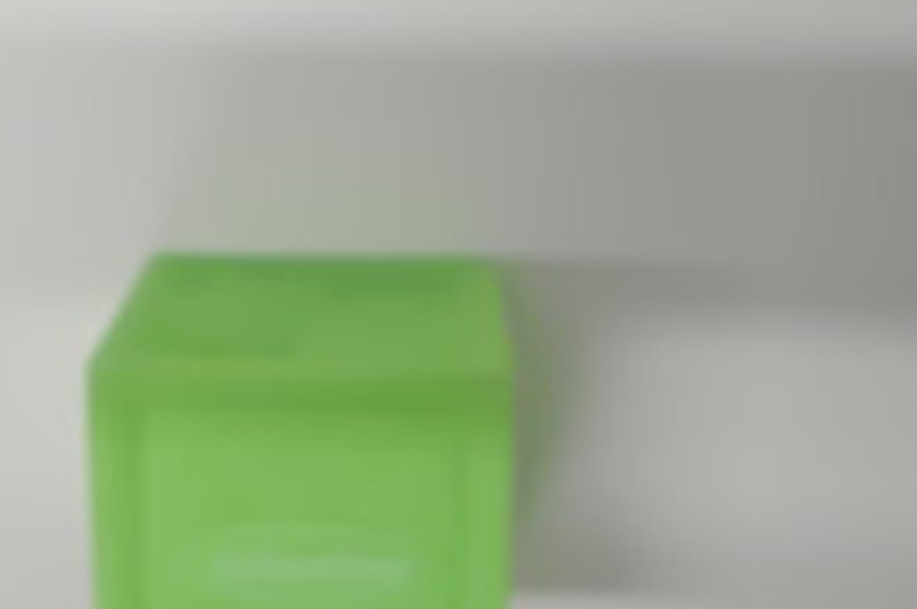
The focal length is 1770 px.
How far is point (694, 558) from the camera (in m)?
0.275
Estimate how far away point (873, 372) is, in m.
0.266
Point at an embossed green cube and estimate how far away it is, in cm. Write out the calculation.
Position in the image: (299, 411)
Endpoints: (94, 500), (510, 506)
Span in pixels = sqrt((510 - 94)^2 + (506 - 500)^2) = 416 px
Physical span: about 5.1 cm
Distance from the camera = focal length * physical span / span in pixels = 1770 * 5.1 / 416 = 21.7 cm
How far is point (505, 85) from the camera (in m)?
0.255
